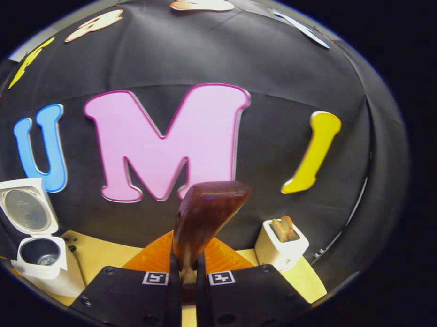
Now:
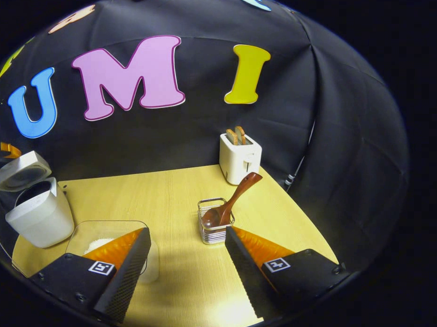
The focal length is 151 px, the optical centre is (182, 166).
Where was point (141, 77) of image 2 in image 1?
[185, 158]
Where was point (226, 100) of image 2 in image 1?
[283, 191]
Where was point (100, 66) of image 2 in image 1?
[125, 125]
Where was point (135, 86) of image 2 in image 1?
[176, 171]
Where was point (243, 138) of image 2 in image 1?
[290, 232]
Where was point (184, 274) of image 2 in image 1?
out of view
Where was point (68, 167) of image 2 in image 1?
[79, 229]
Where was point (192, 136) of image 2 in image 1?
[235, 227]
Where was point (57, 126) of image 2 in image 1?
[68, 192]
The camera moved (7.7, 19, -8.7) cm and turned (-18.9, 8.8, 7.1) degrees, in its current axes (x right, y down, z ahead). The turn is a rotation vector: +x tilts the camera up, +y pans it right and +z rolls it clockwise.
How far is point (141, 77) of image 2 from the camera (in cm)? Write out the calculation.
Match in image 1: (185, 158)
Lens distortion: too large to triangulate
Estimated depth ≈ 37.8 cm
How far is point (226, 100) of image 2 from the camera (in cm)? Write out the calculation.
Match in image 1: (283, 191)
Lens distortion: too large to triangulate
Estimated depth ≈ 50.7 cm
